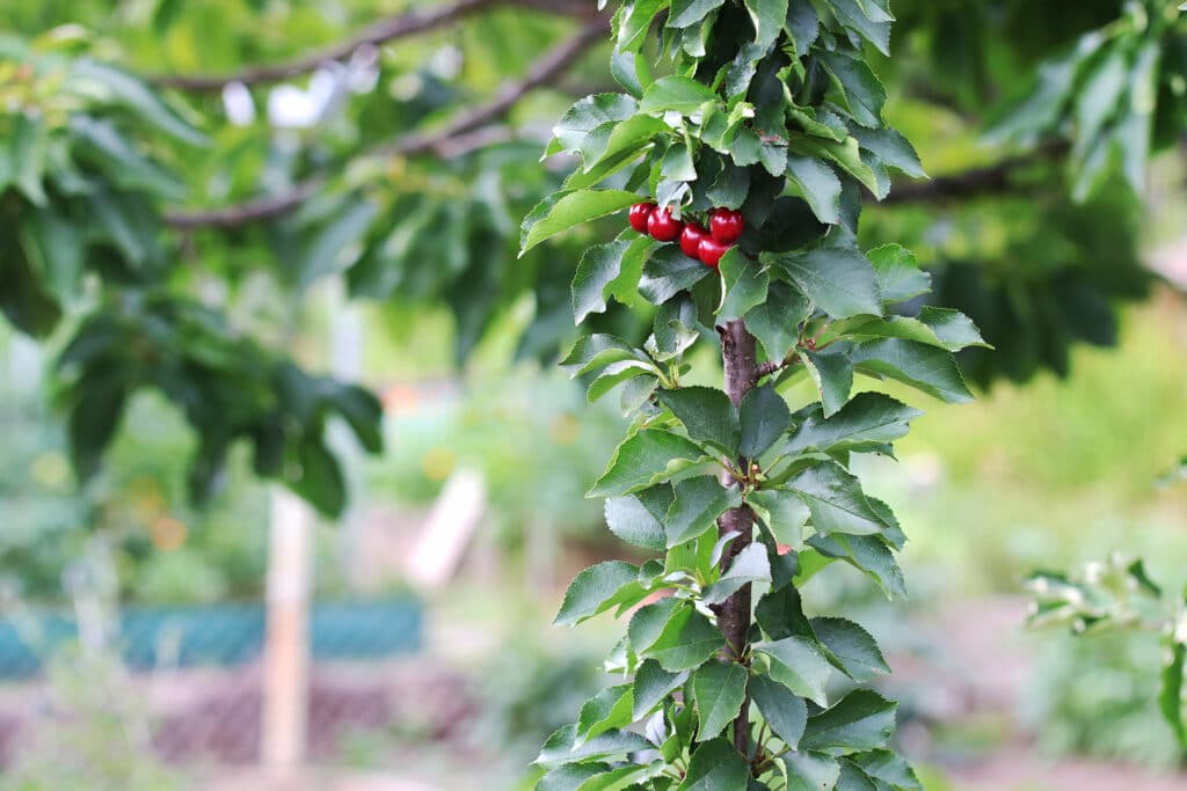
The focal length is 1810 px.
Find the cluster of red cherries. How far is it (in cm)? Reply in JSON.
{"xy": [691, 232], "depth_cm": 110.9}
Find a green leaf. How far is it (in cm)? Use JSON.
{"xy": [924, 329], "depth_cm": 108.0}
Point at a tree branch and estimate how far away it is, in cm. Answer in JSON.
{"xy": [410, 141], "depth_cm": 288.1}
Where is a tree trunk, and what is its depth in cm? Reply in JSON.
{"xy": [738, 522], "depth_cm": 111.5}
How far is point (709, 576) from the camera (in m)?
1.101
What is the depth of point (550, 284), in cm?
267.0
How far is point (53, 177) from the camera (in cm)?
212.4
